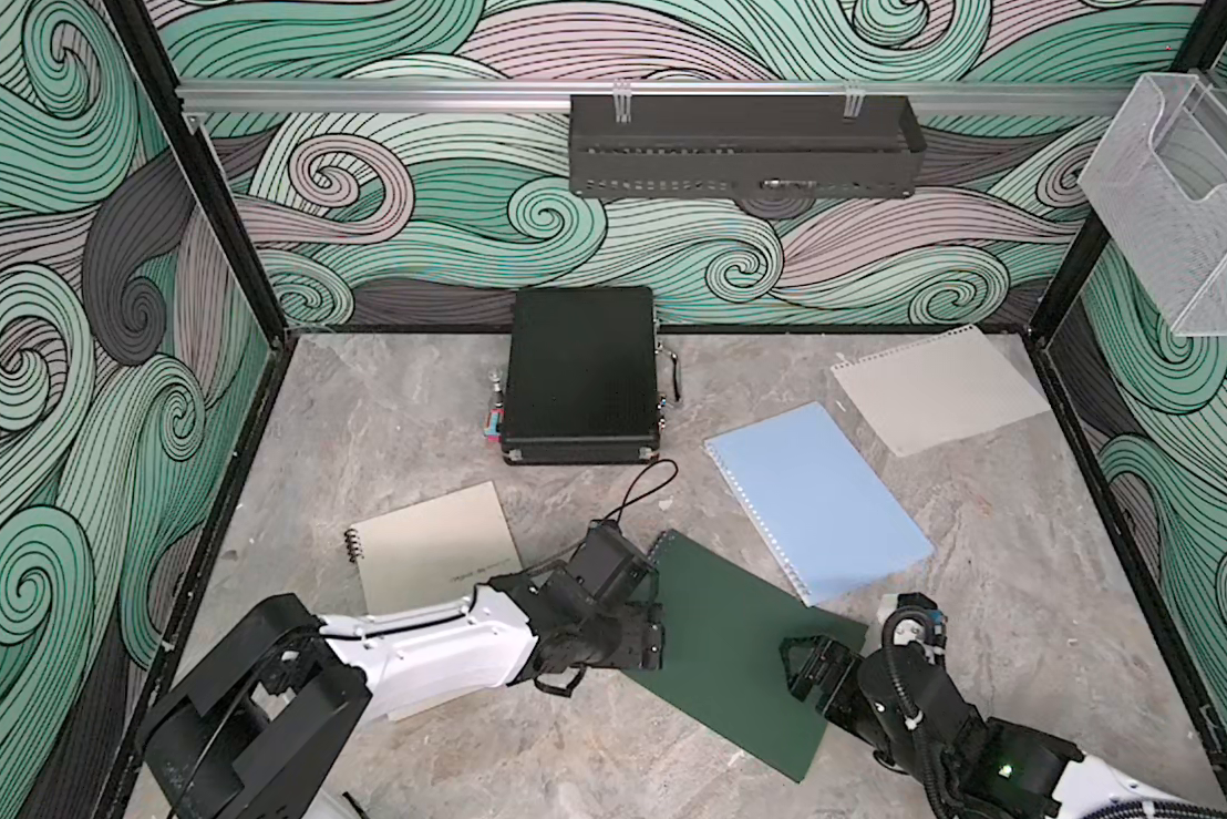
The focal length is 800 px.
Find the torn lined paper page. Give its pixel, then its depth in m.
(929, 392), 1.165 m
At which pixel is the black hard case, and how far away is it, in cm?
(585, 361), 114.1 cm
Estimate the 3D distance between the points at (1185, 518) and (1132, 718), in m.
0.27
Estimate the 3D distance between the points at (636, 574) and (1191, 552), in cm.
71.4
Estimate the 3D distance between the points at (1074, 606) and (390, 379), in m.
0.94
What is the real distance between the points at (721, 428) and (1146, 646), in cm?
55.5
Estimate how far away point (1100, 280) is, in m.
1.14
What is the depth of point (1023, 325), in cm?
127.5
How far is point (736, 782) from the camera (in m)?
0.82
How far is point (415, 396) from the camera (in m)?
1.16
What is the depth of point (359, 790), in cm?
81.7
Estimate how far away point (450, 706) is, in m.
0.87
